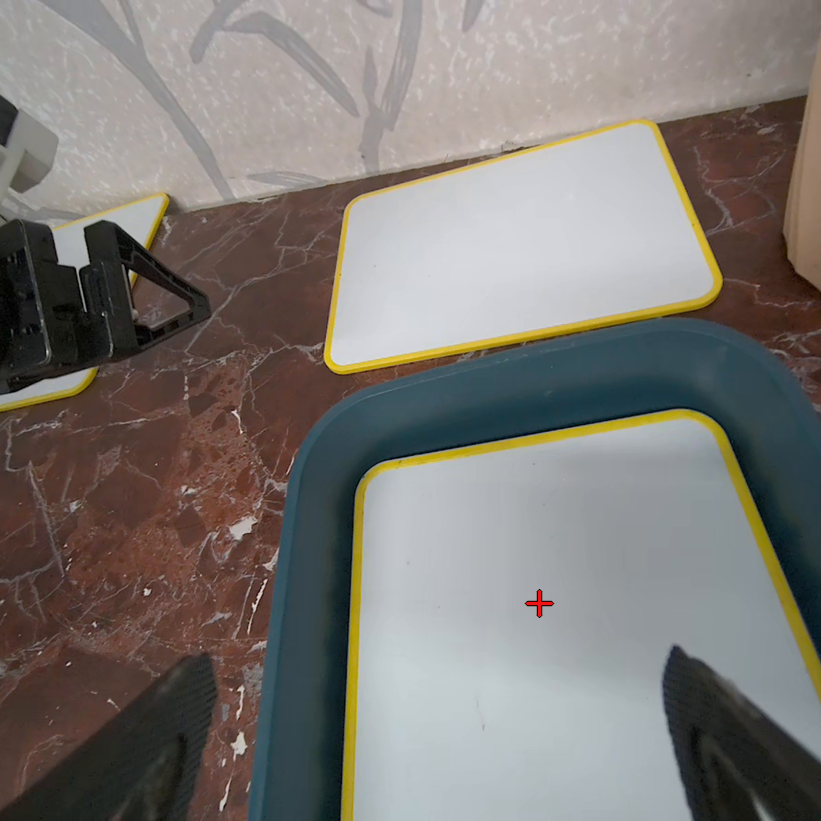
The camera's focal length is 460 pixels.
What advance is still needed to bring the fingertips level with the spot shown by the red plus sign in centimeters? 10.7 cm
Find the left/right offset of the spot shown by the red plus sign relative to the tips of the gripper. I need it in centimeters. 5.1 cm right
